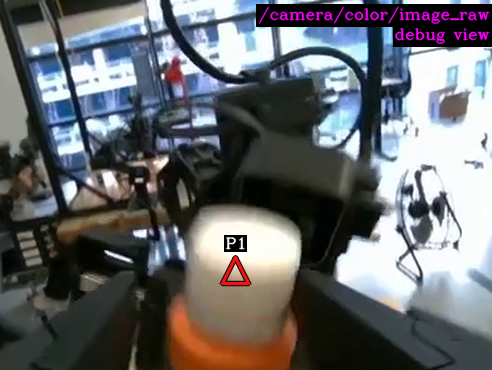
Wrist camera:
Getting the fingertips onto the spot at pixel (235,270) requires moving 0.0 centimetres to the right, 1.3 centimetres up and 1.4 centimetres back.
